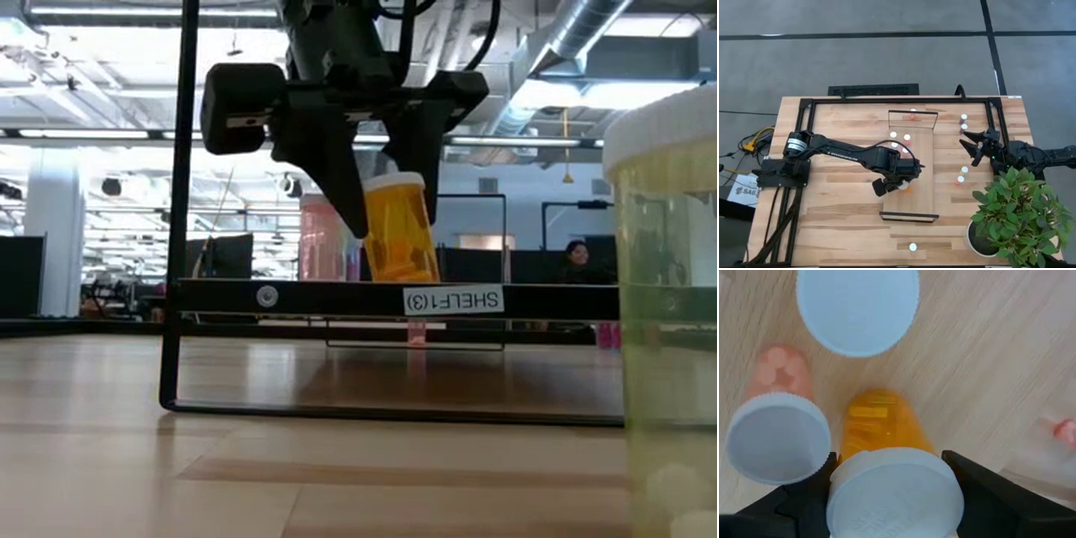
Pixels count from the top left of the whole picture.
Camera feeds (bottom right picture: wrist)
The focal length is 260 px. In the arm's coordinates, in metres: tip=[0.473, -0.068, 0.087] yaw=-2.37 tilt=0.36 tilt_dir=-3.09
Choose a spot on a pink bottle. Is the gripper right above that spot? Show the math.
Pink bottle: at (778, 409)
Going straight down, the gripper lands at: (887, 464)
Offset right in the image ≈ -0.037 m
Offset up in the image ≈ 0.045 m
Image right, in the arm's axes = (cos(yaw), sin(yaw)) = (cos(-2.37), sin(-2.37)) = (-0.717, -0.697)
Image up, in the arm's axes = (-sin(yaw), cos(yaw)) = (0.697, -0.717)
Move = offset right × image right + offset up × image up = -0.037 × (-0.717, -0.697) + 0.045 × (0.697, -0.717) = (0.058, -0.006) m
Target = tip + move = (0.473, -0.068) + (0.058, -0.006) = (0.531, -0.074) m
Distance to move = √(0.058² + (-0.006)²) = 0.058 m
Lined up (within 0.02 m)? 0.058 ≥ 0.02, so no
